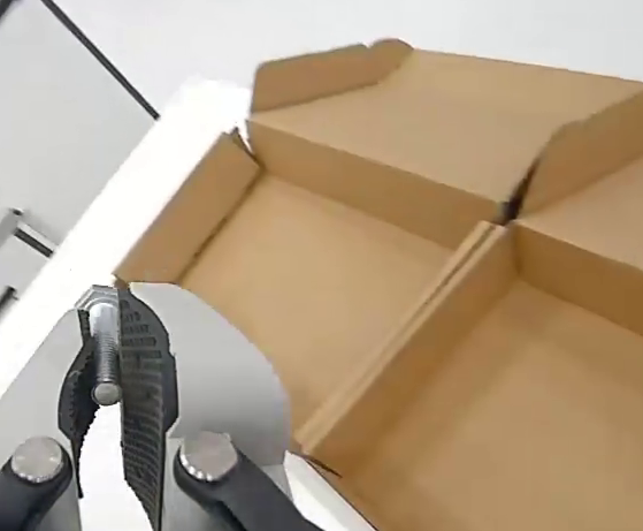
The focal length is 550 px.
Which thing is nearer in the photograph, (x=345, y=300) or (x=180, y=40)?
(x=345, y=300)

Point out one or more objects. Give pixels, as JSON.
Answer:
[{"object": "threaded bolt", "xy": [101, 348]}]

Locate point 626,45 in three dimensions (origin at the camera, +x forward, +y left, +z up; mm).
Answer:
(1426, -646, 472)

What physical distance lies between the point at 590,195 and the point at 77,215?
37.05 inches

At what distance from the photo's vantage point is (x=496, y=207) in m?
0.44

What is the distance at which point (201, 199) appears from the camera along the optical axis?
2.045 feet

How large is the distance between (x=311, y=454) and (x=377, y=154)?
10.46 inches

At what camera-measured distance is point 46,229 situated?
1.05 metres

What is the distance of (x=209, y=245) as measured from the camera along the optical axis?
63.7 cm

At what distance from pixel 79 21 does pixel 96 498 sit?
3174 mm

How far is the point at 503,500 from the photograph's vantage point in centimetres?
39.0

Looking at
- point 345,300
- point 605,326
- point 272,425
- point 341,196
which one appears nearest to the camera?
point 272,425

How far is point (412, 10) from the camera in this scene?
1.80 meters

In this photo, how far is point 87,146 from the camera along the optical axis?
1055 millimetres

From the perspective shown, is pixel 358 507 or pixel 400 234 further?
pixel 400 234

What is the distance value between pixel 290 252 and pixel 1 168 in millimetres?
688

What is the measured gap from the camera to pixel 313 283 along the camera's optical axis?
548 mm

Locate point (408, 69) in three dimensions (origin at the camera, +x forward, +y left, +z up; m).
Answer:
(0.751, -0.099, 0.238)
